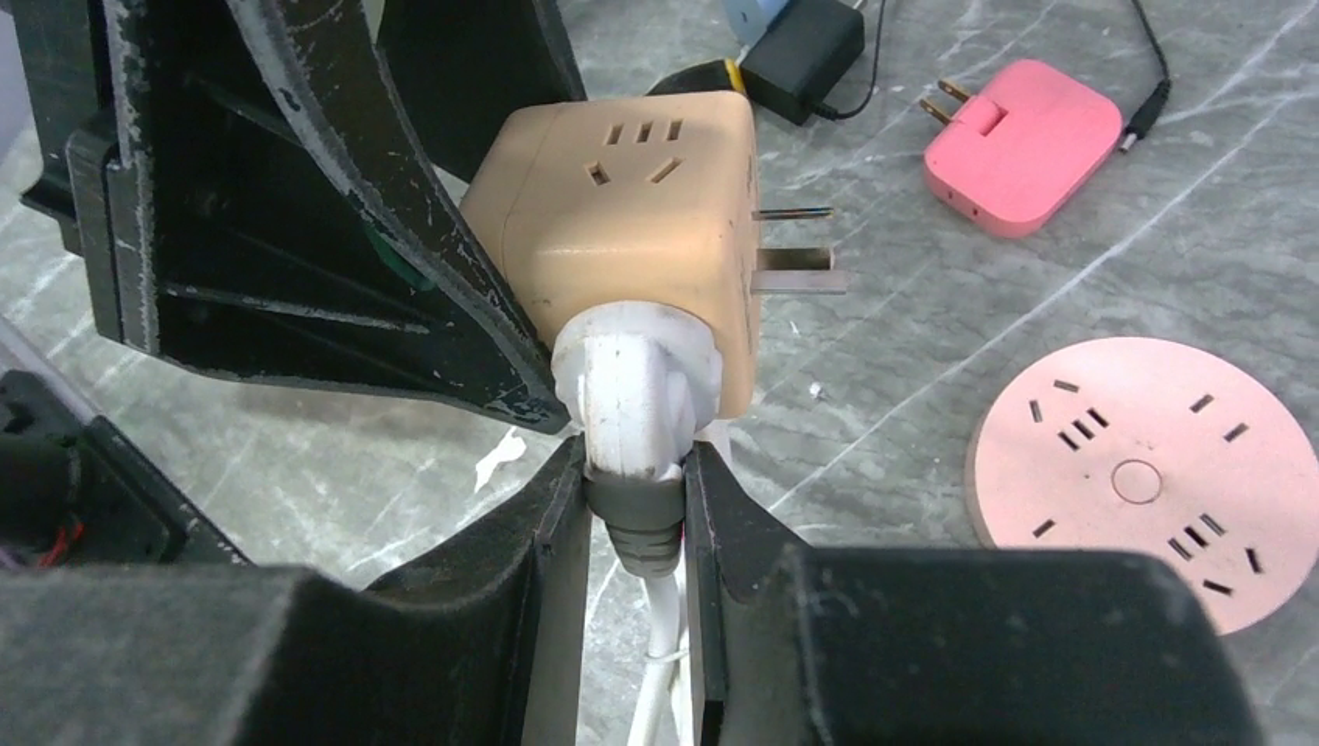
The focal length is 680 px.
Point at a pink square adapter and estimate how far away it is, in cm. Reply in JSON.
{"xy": [1019, 148], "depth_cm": 27.1}
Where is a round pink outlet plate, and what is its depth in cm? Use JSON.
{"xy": [1142, 454], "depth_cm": 22.3}
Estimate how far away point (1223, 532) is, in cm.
21.3
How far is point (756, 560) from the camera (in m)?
0.081
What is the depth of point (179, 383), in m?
0.401
